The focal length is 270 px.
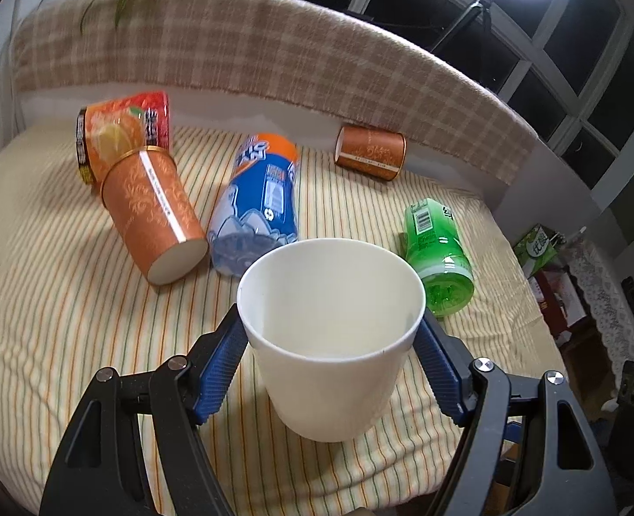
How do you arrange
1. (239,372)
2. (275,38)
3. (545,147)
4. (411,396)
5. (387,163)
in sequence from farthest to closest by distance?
(545,147), (387,163), (275,38), (411,396), (239,372)

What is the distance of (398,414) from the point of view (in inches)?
7.34

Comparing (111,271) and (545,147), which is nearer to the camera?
(111,271)

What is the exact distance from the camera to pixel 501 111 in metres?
0.316

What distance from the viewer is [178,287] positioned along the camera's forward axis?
184mm

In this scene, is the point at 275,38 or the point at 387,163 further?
the point at 387,163

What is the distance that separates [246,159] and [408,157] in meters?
0.283

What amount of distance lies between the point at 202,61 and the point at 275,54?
85mm

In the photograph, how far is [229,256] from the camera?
0.579 feet

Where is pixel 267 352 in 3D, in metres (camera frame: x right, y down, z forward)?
(-0.017, 0.033, 0.089)

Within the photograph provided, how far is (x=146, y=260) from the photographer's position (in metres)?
0.146

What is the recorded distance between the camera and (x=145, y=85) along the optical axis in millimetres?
227

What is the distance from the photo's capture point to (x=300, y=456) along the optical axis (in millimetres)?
143

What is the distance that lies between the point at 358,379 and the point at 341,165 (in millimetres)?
310

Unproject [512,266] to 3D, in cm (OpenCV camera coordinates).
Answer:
(32.4, 2.0, 36.5)

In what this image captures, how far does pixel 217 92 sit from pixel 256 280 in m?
0.265

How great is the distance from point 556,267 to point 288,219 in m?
0.860

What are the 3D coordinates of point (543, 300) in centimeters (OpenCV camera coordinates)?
(60.5, 12.8, 53.4)

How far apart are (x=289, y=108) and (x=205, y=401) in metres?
0.321

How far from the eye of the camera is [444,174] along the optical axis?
426 mm

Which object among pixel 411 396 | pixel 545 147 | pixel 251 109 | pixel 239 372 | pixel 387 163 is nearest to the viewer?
pixel 239 372

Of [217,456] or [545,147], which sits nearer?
[217,456]

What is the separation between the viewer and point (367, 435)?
0.547ft
